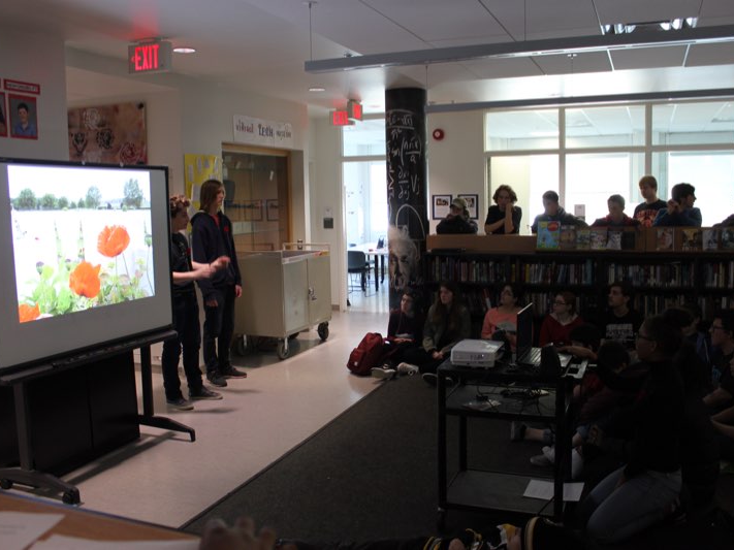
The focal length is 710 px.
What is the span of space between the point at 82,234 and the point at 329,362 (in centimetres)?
363

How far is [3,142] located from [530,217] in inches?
316

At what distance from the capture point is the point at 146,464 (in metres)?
4.78

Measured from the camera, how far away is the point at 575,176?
1072 centimetres

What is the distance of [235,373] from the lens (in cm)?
700

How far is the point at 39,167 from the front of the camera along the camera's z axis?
414 cm

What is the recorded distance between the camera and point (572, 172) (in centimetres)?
1071

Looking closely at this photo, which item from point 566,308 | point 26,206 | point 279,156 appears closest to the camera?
point 26,206

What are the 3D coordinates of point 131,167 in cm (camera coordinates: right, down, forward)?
(-160, -73, 488)

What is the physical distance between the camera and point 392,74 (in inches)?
303

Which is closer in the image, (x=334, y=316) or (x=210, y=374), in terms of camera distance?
(x=210, y=374)

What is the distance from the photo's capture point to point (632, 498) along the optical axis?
3303 mm

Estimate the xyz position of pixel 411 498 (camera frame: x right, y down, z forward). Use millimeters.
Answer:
(252, 1271, 4050)

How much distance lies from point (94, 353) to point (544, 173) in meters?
7.99

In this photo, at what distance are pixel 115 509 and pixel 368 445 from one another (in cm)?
170

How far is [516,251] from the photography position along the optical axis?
285 inches

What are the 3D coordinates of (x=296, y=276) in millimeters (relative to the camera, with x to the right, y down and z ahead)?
(-782, 12, 7992)

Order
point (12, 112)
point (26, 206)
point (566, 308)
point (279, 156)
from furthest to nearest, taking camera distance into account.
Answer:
point (279, 156) > point (566, 308) > point (12, 112) > point (26, 206)

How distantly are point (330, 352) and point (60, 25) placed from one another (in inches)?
170

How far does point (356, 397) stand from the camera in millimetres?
6269

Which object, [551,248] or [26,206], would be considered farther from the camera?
[551,248]

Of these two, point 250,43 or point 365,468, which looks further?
point 250,43

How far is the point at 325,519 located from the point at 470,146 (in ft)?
25.9
